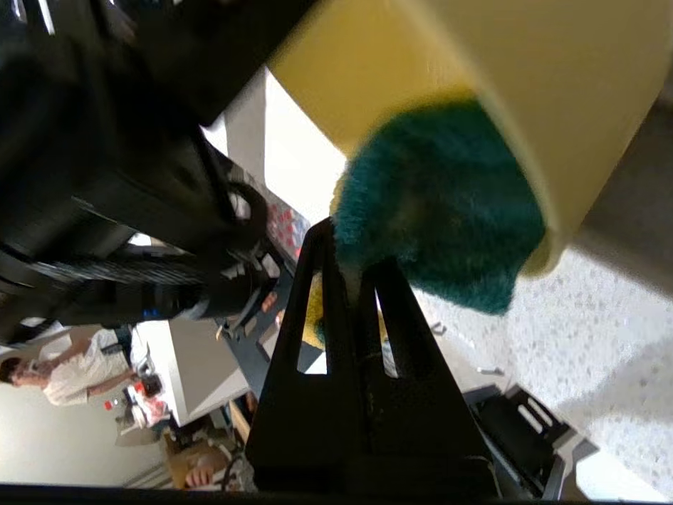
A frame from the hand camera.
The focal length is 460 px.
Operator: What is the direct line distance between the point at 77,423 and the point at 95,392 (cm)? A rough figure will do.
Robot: 41cm
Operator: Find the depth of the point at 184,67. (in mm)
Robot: 136mm
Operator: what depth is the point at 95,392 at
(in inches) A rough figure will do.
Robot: 114in
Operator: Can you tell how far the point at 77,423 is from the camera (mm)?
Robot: 3073mm
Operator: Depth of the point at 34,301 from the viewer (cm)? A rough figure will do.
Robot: 17cm
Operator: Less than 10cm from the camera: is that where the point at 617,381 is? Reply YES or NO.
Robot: NO
